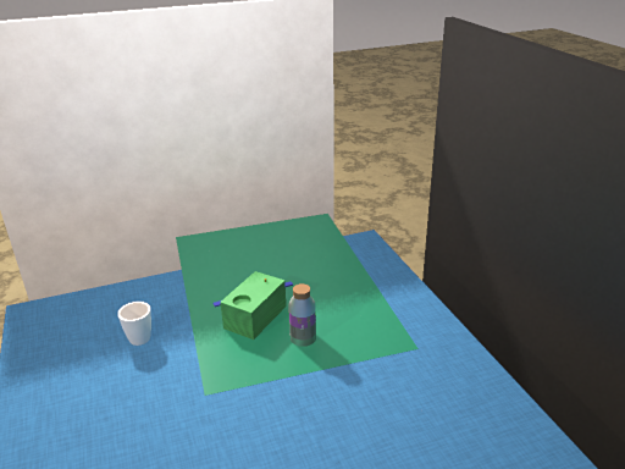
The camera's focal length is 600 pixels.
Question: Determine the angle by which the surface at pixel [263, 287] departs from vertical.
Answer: 90°

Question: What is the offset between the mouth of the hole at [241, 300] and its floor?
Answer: 0.009 metres

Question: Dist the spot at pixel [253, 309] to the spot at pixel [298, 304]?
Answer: 0.089 metres

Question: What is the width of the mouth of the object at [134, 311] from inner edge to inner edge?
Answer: 0.051 metres

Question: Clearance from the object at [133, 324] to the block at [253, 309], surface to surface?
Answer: 0.126 metres

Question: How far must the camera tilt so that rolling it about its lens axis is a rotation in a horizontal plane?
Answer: 60°

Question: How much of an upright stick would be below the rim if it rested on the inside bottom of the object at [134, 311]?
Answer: 0.055 metres

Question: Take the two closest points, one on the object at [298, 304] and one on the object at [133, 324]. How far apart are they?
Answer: 0.251 metres

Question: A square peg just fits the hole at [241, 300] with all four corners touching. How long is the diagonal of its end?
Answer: 0.034 metres

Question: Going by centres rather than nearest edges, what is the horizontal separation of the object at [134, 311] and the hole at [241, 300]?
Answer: 0.193 metres

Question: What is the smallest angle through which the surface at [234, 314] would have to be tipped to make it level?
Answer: 89°

